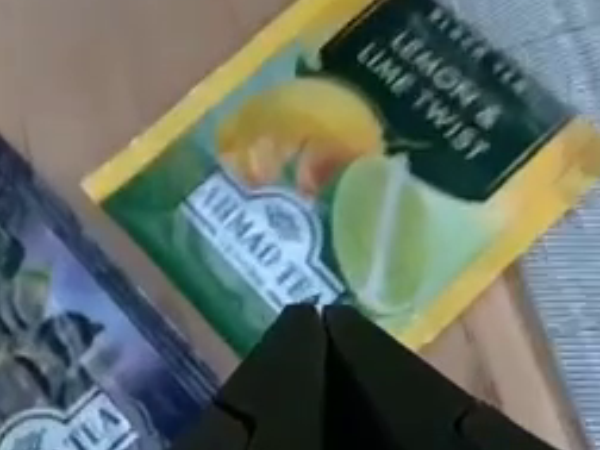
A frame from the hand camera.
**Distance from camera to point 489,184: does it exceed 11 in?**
no

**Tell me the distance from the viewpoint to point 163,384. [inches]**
5.3 in

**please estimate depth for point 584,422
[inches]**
5.2 in

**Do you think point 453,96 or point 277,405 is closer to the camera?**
point 277,405

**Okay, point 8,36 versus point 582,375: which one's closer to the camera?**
point 582,375

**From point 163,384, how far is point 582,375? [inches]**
2.8 in

